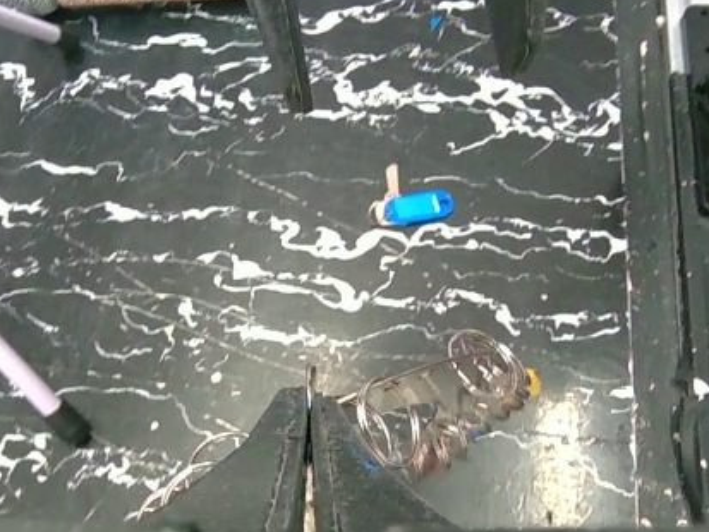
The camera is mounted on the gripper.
Operator: I'd like the distance from the camera to the spot at column 462, row 273. A rough figure will do.
Robot: The camera is separated from the spot at column 462, row 273 by 18 inches.
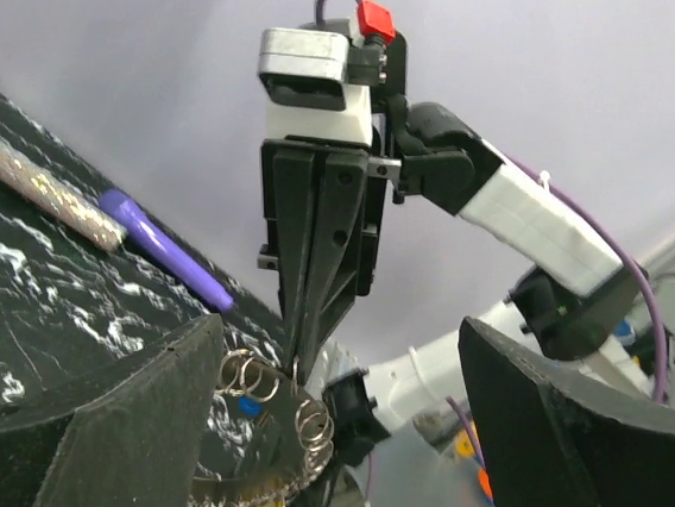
Operator: I'd like the distance from the camera to the spot at column 446, row 387. A rough figure will do.
Robot: The camera is separated from the spot at column 446, row 387 by 20 inches.
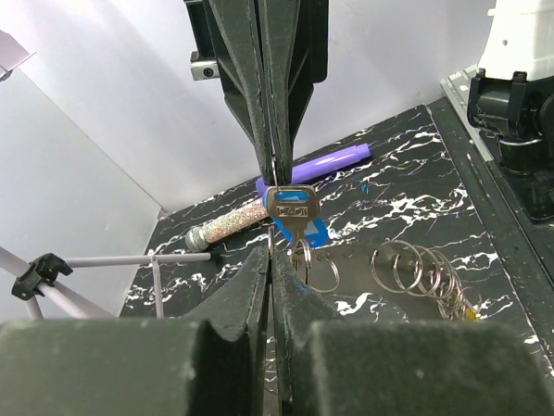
Operator: I'd like the distance from the camera to the spot at column 290, row 211. A rough figure will do.
Robot: The camera is separated from the spot at column 290, row 211 by 6 inches.
